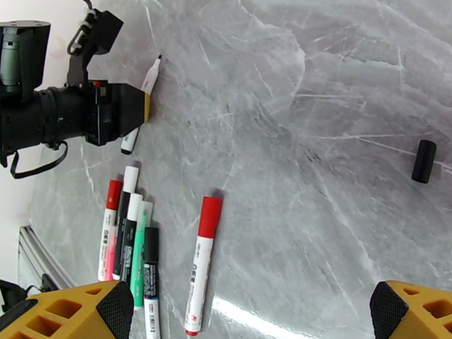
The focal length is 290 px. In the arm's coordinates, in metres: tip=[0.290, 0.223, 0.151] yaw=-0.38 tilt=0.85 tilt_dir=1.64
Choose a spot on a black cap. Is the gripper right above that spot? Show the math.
Black cap: at (424, 161)
Where the gripper would land: (332, 262)
Offset right in the image: about 0.080 m
Offset up in the image: about 0.072 m
Image right, in the arm's axes = (cos(yaw), sin(yaw)) = (cos(-0.38), sin(-0.38)) = (0.929, -0.371)
Image up, in the arm's axes = (-sin(yaw), cos(yaw)) = (0.371, 0.929)
Move = offset right * image right + offset up * image up = 0.080 * (0.929, -0.371) + 0.072 * (0.371, 0.929) = (0.101, 0.037) m
New position = tip + move = (0.290, 0.223) + (0.101, 0.037) = (0.391, 0.260) m
Distance to move = sqrt(0.101^2 + 0.037^2) = 0.108 m
Lined up (within 0.02 m)? 0.108 >= 0.02, so no
